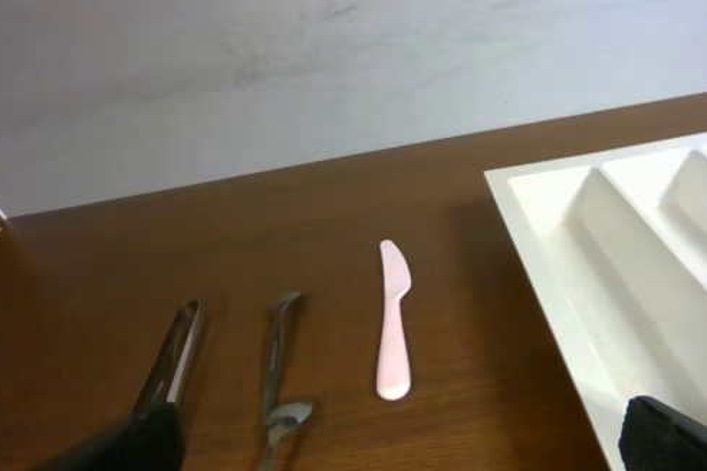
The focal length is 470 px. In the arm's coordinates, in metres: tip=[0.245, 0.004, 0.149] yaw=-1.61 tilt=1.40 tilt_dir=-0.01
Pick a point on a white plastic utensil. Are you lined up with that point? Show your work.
White plastic utensil: at (393, 385)
Spot straight below the gripper: below the image
Error right in the image: about -0.033 m
Error up in the image: about 0.138 m
Image right, in the arm's axes = (cos(yaw), sin(yaw)) = (cos(-1.61), sin(-1.61)) = (-0.039, -0.999)
Image up, in the arm's axes = (-sin(yaw), cos(yaw)) = (0.999, -0.039)
Move = error right * image right + error up * image up = -0.033 * (-0.039, -0.999) + 0.138 * (0.999, -0.039) = (0.139, 0.028) m
New position = tip + move = (0.245, 0.004) + (0.139, 0.028) = (0.384, 0.032) m
Length of the move = sqrt(0.139^2 + 0.028^2) = 0.142 m
Lined up (within 0.02 m)? 0.142 >= 0.02, so no
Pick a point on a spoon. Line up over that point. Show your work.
Spoon: at (286, 417)
Spot straight below the gripper: below the image
Error right in the image: about -0.101 m
Error up in the image: about 0.120 m
Image right, in the arm's axes = (cos(yaw), sin(yaw)) = (cos(-1.61), sin(-1.61)) = (-0.039, -0.999)
Image up, in the arm's axes = (-sin(yaw), cos(yaw)) = (0.999, -0.039)
Move = error right * image right + error up * image up = -0.101 * (-0.039, -0.999) + 0.120 * (0.999, -0.039) = (0.124, 0.096) m
New position = tip + move = (0.245, 0.004) + (0.124, 0.096) = (0.369, 0.100) m
Length of the move = sqrt(0.124^2 + 0.096^2) = 0.157 m
Lined up to begin with (within 0.02 m)? 0.157 >= 0.02, so no
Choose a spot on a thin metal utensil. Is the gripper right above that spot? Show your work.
Thin metal utensil: at (278, 332)
Spot straight below the gripper: below the image
Error right in the image: about -0.125 m
Error up in the image: about 0.198 m
Image right, in the arm's axes = (cos(yaw), sin(yaw)) = (cos(-1.61), sin(-1.61)) = (-0.039, -0.999)
Image up, in the arm's axes = (-sin(yaw), cos(yaw)) = (0.999, -0.039)
Move = error right * image right + error up * image up = -0.125 * (-0.039, -0.999) + 0.198 * (0.999, -0.039) = (0.203, 0.117) m
New position = tip + move = (0.245, 0.004) + (0.203, 0.117) = (0.448, 0.121) m
Length of the move = sqrt(0.203^2 + 0.117^2) = 0.234 m
Lined up (within 0.02 m)? 0.234 >= 0.02, so no
